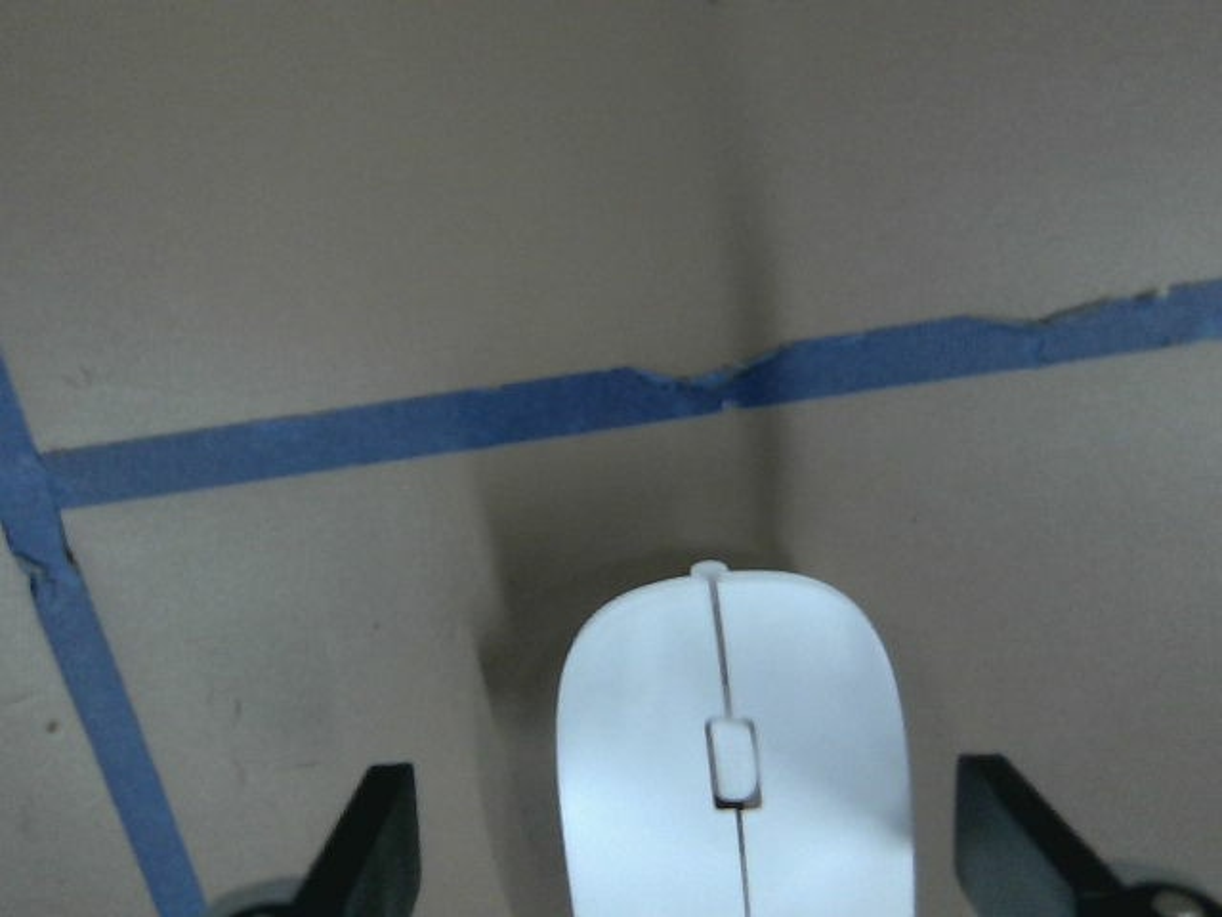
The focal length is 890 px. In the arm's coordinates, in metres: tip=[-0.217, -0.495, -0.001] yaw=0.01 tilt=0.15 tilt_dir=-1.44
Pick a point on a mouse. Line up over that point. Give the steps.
Mouse: pixel (732, 746)
Where the gripper would land: (680, 778)
Gap right in the image ≈ 0.006 m
Gap up in the image ≈ 0.017 m
Image right, in the arm's axes = (cos(yaw), sin(yaw)) = (cos(0.01), sin(0.01)) = (1.000, 0.010)
Image up, in the arm's axes = (-sin(yaw), cos(yaw)) = (-0.010, 1.000)
Move = gap right * image right + gap up * image up = 0.006 * (1.000, 0.010) + 0.017 * (-0.010, 1.000) = (0.006, 0.017) m
Goal = tip + move = (-0.217, -0.495) + (0.006, 0.017) = (-0.211, -0.478) m
Length of the move = sqrt(0.006^2 + 0.017^2) = 0.018 m
Lined up to begin with (within 0.02 m)? 0.018 < 0.02, so yes
